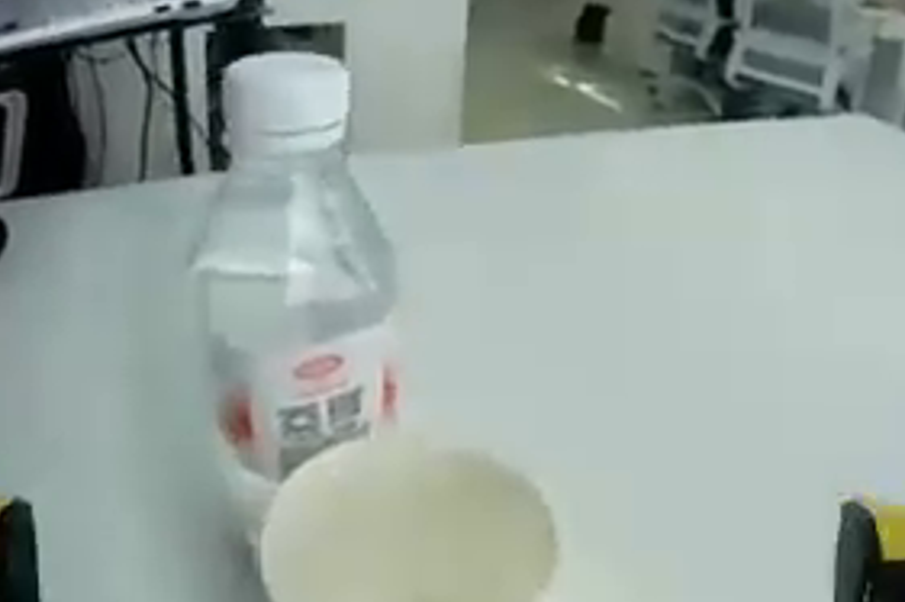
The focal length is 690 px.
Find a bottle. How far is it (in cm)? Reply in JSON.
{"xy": [291, 259], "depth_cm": 16.9}
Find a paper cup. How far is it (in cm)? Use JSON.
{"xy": [407, 552], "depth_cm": 17.9}
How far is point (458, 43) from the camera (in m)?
2.059
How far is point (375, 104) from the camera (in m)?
2.039
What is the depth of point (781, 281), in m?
0.432
